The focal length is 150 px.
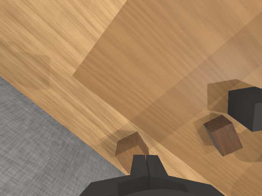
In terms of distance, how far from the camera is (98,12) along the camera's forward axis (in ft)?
0.658

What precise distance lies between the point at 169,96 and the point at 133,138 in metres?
0.087

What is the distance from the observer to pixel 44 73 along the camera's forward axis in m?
0.228

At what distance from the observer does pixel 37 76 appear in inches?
9.03

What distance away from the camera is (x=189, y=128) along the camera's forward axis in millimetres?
251

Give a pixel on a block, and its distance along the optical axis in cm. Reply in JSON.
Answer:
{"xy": [130, 149], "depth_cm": 22.1}

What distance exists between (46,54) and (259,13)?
289 mm

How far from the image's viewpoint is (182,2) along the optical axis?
0.638ft

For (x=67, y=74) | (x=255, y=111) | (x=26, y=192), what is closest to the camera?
(x=255, y=111)

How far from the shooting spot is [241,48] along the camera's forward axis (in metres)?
0.210

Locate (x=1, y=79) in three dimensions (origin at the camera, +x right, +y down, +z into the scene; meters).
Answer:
(-0.491, -0.069, 0.593)

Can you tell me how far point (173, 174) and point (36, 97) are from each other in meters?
0.273

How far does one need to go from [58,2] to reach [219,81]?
24.4cm

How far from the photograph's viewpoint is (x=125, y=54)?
0.216 metres

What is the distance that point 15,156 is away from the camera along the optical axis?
436 millimetres

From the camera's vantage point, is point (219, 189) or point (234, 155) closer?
point (234, 155)

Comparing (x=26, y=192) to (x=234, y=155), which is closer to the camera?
(x=234, y=155)

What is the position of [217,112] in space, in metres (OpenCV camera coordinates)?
(0.138, 0.024, 0.241)
